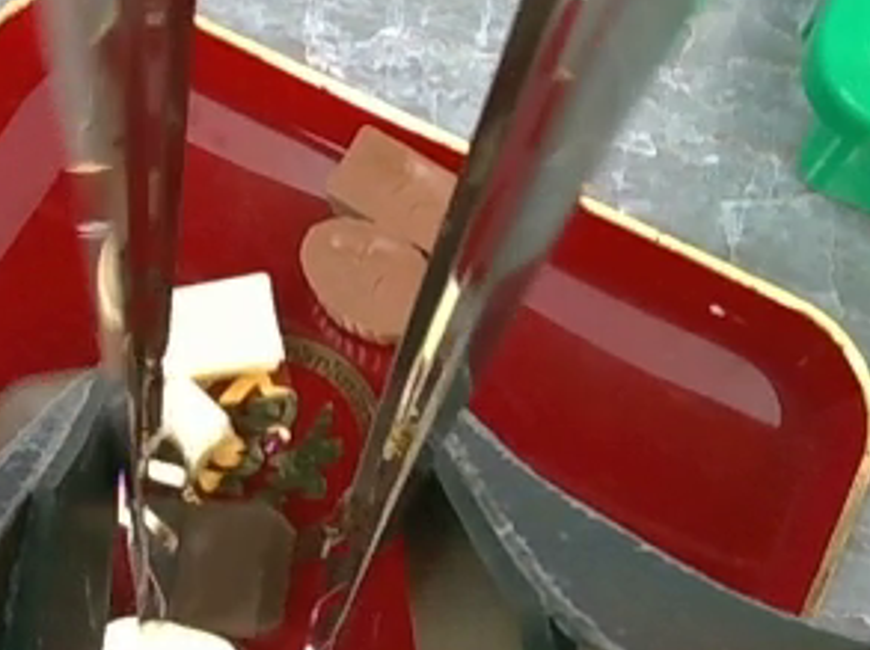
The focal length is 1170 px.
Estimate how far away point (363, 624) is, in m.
0.26
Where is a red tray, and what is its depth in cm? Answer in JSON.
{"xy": [672, 387], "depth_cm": 27.7}
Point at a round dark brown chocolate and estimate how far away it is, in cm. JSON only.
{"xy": [360, 268], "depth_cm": 27.6}
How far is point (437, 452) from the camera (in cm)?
11.7
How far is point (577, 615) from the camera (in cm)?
7.6
